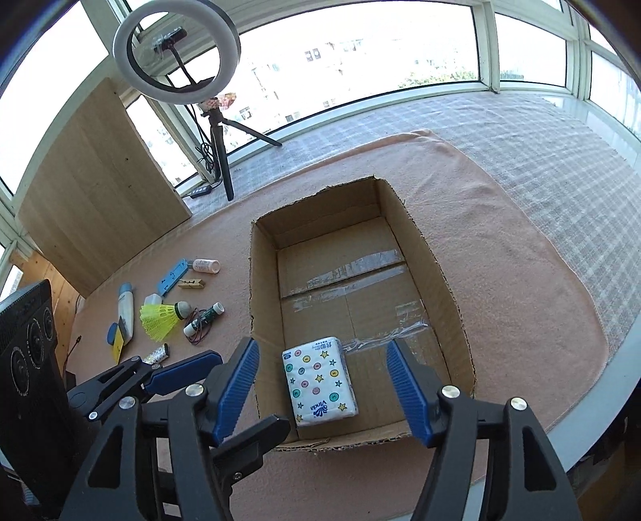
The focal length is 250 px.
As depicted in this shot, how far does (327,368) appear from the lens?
20.6 centimetres

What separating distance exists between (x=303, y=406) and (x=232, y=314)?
17.2 centimetres

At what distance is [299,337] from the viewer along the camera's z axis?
0.27 meters

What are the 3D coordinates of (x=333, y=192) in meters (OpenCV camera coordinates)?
(0.014, -0.102, 0.285)

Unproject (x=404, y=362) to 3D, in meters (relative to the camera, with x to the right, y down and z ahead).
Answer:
(0.033, 0.034, 0.091)

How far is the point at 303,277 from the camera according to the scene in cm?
30.4

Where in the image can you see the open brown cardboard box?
(436, 257)

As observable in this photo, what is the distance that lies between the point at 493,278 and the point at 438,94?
1.964 ft

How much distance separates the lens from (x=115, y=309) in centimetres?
43.7

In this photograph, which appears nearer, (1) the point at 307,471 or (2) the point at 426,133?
(1) the point at 307,471

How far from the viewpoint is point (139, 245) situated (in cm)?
50.3

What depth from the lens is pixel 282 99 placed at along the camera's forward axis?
49.4 cm

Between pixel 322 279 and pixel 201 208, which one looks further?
pixel 201 208

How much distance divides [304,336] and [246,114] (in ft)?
1.83

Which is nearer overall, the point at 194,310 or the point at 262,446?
the point at 262,446

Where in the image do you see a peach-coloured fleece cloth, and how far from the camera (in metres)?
[500, 249], 0.245 metres

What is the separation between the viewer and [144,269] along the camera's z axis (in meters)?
0.47

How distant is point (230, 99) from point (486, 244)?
512 mm

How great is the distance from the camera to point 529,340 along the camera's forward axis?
0.606 feet
